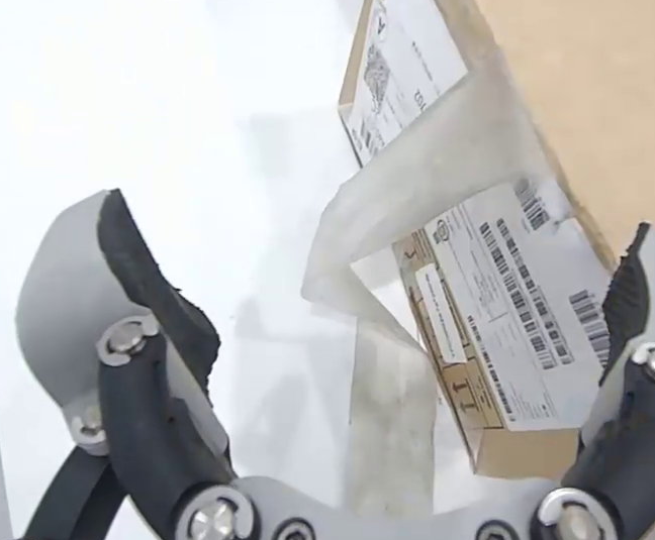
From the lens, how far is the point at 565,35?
151 millimetres

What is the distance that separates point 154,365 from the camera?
0.265ft

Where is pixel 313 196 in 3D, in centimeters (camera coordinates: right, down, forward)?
(-0.8, -4.4, 29.1)

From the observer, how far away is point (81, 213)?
9.7cm

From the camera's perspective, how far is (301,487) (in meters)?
0.244

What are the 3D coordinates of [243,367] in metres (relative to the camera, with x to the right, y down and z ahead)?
(-0.042, 0.049, 0.259)

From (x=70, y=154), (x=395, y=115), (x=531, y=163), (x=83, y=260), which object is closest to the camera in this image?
(x=83, y=260)

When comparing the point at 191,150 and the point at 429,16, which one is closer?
the point at 429,16

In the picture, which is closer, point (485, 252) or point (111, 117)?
point (485, 252)

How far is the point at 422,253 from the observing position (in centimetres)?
24.1

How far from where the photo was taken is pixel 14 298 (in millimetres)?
254

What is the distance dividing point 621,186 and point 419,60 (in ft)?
0.330

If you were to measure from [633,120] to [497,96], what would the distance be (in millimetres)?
46

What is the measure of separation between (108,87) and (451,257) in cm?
22.9

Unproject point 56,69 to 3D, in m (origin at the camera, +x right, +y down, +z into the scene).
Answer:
(-0.163, -0.120, 0.293)

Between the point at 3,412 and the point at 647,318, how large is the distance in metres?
0.261

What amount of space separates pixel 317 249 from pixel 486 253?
0.113 metres

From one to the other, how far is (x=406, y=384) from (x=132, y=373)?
7.88 inches

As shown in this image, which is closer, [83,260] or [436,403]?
[83,260]

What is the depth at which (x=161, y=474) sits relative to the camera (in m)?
0.070

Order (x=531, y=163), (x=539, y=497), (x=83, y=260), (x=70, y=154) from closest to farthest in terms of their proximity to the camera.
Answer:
(x=539, y=497)
(x=83, y=260)
(x=531, y=163)
(x=70, y=154)

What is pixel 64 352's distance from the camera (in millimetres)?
86

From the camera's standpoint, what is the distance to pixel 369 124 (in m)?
0.268
